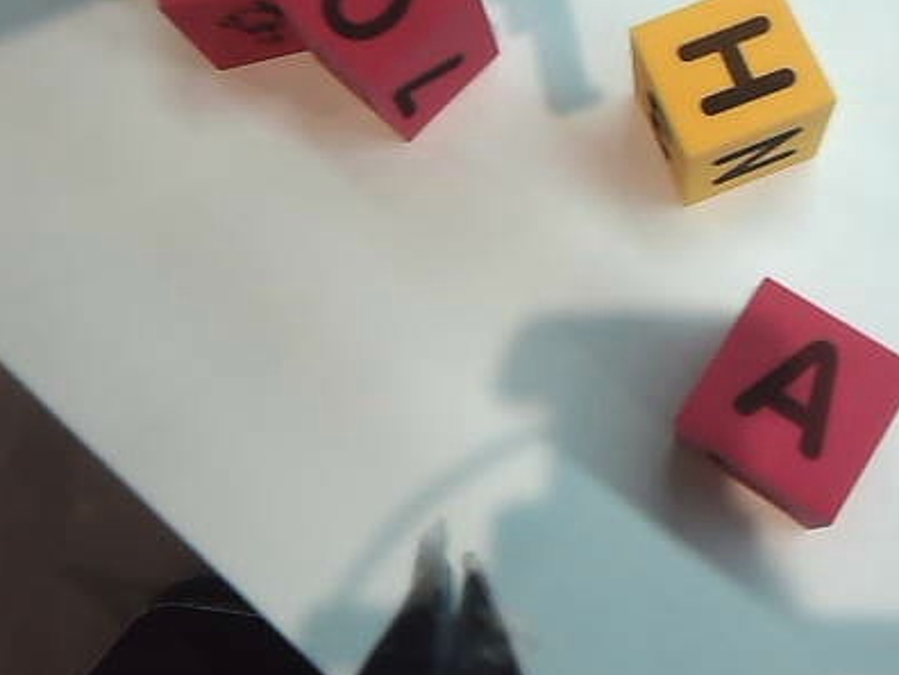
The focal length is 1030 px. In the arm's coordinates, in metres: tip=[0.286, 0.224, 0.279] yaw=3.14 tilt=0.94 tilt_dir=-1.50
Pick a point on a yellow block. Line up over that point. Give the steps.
Yellow block: pixel (734, 87)
Where the gripper would land: (605, 607)
Offset right in the picture: about 0.044 m
Offset up in the picture: about 0.152 m
Picture right, in the arm's axes = (cos(yaw), sin(yaw)) = (cos(3.14), sin(3.14)) = (-1.000, 0.002)
Picture up, in the arm's axes = (-sin(yaw), cos(yaw)) = (-0.002, -1.000)
Move = offset right * picture right + offset up * picture up = 0.044 * (-1.000, 0.002) + 0.152 * (-0.002, -1.000) = (-0.044, -0.152) m
Goal = tip + move = (0.286, 0.224) + (-0.044, -0.152) = (0.242, 0.072) m
Distance to move = sqrt((-0.044)^2 + (-0.152)^2) = 0.158 m
Lined up already (within 0.02 m)? 0.158 >= 0.02, so no
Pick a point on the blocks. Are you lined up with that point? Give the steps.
Blocks: pixel (357, 1)
Where the gripper would land: (605, 607)
Offset right in the picture: about -0.081 m
Offset up in the picture: about 0.188 m
Picture right, in the arm's axes = (cos(yaw), sin(yaw)) = (cos(3.14), sin(3.14)) = (-1.000, 0.002)
Picture up, in the arm's axes = (-sin(yaw), cos(yaw)) = (-0.002, -1.000)
Move = offset right * picture right + offset up * picture up = -0.081 * (-1.000, 0.002) + 0.188 * (-0.002, -1.000) = (0.081, -0.188) m
Goal = tip + move = (0.286, 0.224) + (0.081, -0.188) = (0.367, 0.036) m
Distance to move = sqrt(0.081^2 + (-0.188)^2) = 0.205 m
Lined up (within 0.02 m)? 0.205 >= 0.02, so no
